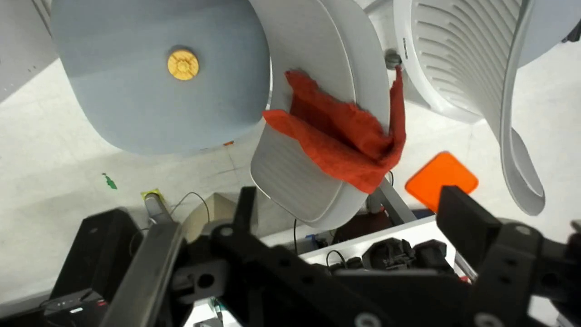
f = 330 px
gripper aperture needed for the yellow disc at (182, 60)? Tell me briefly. About 0.072 m across.
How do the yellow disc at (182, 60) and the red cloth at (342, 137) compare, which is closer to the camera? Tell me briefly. The red cloth, I think.
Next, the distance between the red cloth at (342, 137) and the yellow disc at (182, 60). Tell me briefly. ~0.474 m
